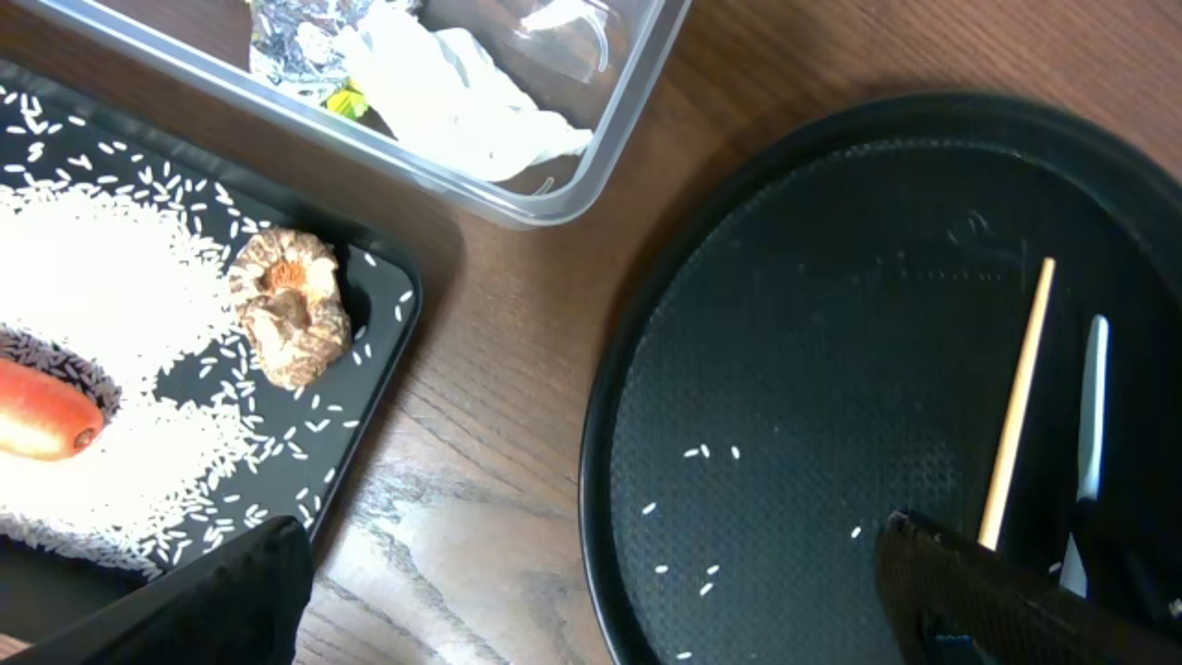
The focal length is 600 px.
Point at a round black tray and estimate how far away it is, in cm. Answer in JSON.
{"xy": [819, 340], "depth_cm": 28.6}
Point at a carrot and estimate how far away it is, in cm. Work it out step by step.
Position in the image: (50, 422)
Opposite edges: (51, 377), (51, 459)
Size in the image = 459 - 377 = 82 px
Physical size ≈ 3.1 cm
Depth = focal length * physical size / size in the image = 600 * 3.1 / 82 = 22.7 cm
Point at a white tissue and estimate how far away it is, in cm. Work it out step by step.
Position in the image: (462, 117)
Opposite edges: (413, 150), (490, 56)
Size in the image = sqrt((490 - 413)^2 + (150 - 56)^2) = 122 px
Physical size ≈ 5.2 cm
Depth = focal length * physical size / size in the image = 600 * 5.2 / 122 = 25.6 cm
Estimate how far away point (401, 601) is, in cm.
26.6
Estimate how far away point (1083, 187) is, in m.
0.302
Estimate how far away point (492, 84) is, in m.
0.250
